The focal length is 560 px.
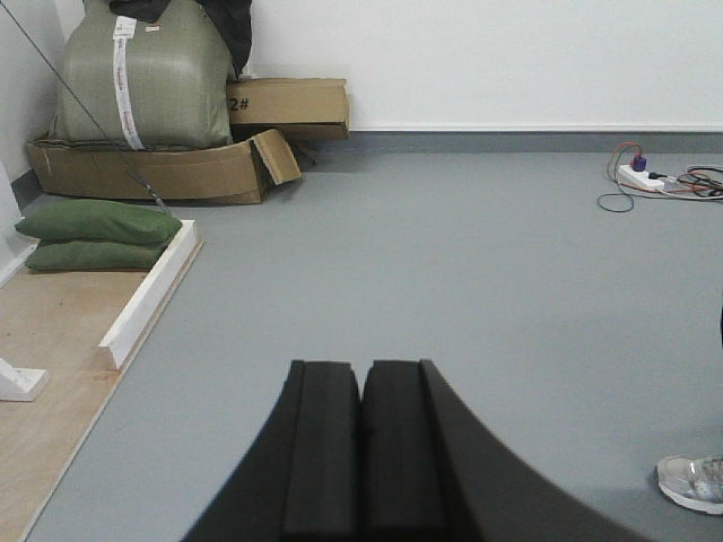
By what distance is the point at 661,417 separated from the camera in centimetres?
127.1

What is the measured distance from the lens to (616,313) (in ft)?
5.240

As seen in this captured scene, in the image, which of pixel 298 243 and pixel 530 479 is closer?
pixel 530 479

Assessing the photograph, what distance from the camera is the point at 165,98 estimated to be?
6.631ft

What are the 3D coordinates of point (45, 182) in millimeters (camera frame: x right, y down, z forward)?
(-1261, -283, 2273)

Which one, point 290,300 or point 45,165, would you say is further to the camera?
point 45,165

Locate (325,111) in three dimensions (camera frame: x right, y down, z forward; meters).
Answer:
(-0.141, -0.577, 2.288)

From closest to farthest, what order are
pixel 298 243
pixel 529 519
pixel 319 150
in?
pixel 529 519 → pixel 298 243 → pixel 319 150

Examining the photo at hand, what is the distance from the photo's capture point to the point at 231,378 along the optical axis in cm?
140.4

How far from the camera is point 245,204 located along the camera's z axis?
2.244m

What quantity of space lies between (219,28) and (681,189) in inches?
75.96

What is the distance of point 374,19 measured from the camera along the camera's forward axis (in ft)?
7.759

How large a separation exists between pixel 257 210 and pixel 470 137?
3.505 feet

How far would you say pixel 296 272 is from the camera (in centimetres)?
180.9

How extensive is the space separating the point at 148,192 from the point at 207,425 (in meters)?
1.231

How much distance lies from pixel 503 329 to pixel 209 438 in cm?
80.8

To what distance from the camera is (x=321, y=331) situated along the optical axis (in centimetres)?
155.2

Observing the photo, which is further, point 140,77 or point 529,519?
point 140,77

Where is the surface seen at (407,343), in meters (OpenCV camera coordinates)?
(0.125, 0.244, 1.498)

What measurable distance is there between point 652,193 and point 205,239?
172.9 centimetres

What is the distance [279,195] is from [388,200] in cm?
44.8

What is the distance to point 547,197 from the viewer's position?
2.235 m

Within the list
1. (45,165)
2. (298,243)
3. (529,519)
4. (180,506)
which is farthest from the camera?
(45,165)
